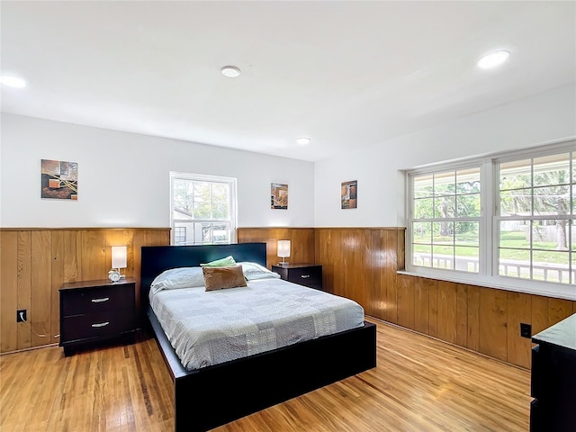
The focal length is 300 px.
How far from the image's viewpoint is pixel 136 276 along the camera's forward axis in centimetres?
369

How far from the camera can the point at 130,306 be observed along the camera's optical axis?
10.6 ft

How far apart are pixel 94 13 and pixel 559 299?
3856mm

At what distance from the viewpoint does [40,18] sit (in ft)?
5.48

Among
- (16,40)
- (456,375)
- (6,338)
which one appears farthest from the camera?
(6,338)

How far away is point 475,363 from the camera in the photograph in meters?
2.81

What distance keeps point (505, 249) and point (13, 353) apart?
16.7 feet

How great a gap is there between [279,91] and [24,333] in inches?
141

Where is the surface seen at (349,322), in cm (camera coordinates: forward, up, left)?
(264, -95, -55)

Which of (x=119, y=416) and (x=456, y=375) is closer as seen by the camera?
(x=119, y=416)

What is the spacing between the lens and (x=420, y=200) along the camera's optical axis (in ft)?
12.6

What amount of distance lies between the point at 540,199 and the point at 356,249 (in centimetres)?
223

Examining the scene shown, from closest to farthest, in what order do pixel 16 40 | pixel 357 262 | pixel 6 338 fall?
pixel 16 40 < pixel 6 338 < pixel 357 262

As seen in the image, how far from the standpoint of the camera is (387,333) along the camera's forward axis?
3.61 metres

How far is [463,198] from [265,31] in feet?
9.22

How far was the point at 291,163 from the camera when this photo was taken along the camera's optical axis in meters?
5.10

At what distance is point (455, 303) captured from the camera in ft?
10.6

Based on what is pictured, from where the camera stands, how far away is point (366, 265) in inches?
168

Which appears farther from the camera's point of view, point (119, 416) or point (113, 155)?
point (113, 155)

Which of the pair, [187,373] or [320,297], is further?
[320,297]

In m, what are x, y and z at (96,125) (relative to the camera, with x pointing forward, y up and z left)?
(3.45, 1.05, 2.21)

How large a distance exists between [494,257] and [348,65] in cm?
244

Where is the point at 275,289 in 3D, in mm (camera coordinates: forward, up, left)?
(3324, -818, 135)
